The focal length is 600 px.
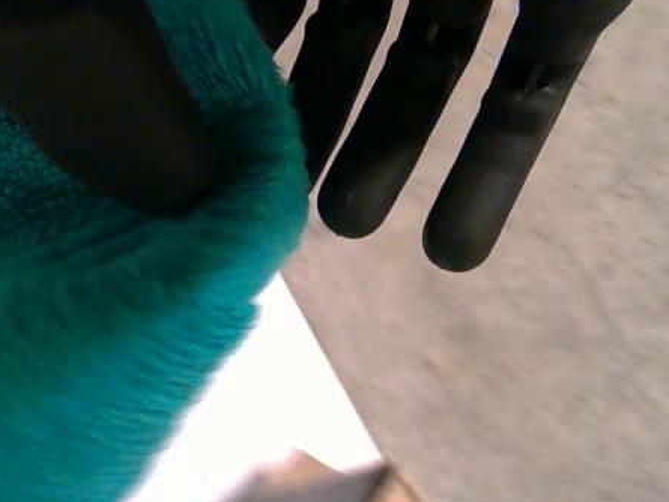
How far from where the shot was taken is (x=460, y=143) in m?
0.657

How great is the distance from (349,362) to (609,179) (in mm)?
347

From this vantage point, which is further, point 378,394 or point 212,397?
point 378,394

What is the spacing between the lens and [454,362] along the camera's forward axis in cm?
69.0

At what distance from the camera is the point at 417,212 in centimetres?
68.0

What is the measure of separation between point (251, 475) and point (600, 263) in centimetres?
41.2

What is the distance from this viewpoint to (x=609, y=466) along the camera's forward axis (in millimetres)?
657

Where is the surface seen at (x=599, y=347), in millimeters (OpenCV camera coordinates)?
(276, 102, 646)

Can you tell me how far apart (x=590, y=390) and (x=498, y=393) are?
9.3 centimetres

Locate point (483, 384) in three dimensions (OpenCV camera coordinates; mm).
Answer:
(166, 150, 684)

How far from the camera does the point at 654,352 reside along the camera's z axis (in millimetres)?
631

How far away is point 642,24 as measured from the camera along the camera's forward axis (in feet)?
1.963

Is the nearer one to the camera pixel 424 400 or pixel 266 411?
pixel 266 411

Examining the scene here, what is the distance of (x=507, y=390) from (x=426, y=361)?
93mm

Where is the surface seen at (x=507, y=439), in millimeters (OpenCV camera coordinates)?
(193, 212, 684)

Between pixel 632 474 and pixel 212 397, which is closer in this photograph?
pixel 212 397

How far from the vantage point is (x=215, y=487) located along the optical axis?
42.6 centimetres

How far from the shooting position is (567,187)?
0.634 m

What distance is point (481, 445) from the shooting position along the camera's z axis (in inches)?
27.27

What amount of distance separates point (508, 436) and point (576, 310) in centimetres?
16.2

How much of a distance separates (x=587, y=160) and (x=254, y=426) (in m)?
0.423
